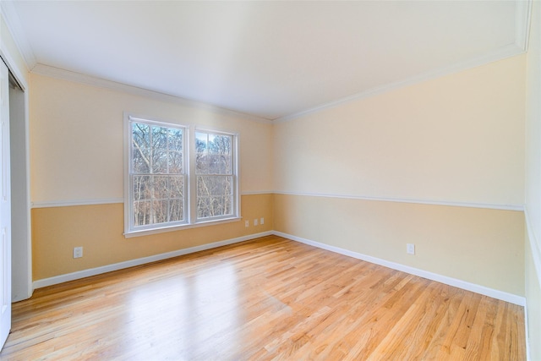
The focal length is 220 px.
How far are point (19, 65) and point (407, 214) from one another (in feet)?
14.4

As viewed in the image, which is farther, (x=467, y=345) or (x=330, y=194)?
(x=330, y=194)

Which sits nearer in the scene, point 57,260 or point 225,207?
point 57,260

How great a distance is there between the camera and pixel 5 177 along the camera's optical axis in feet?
5.49

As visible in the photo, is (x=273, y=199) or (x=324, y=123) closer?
(x=324, y=123)

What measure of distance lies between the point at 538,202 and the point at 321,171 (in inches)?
113

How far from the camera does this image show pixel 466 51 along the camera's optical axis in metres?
2.16

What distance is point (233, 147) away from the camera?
4184 mm

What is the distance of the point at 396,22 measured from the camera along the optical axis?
1763mm

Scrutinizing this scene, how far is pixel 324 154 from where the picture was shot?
12.3ft

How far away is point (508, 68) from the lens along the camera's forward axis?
212cm

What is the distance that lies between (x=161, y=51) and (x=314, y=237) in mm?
3428

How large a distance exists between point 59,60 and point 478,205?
4648 mm

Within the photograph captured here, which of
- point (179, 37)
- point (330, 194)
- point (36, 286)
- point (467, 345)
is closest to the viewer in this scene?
point (467, 345)

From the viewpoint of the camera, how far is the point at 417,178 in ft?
8.92

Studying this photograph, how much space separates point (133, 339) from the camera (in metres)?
1.65

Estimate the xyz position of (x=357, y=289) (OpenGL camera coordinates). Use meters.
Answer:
(0.94, -1.18, -2.39)

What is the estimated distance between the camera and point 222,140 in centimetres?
405

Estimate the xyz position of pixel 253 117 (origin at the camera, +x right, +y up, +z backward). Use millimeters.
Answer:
(-343, 1237, -4352)

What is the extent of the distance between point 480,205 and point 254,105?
10.6ft

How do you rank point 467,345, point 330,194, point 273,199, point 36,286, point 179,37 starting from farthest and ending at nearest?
point 273,199, point 330,194, point 36,286, point 179,37, point 467,345

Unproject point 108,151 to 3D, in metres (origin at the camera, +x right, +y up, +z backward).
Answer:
(-2.09, 0.37, -2.85)

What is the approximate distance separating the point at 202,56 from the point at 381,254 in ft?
10.8
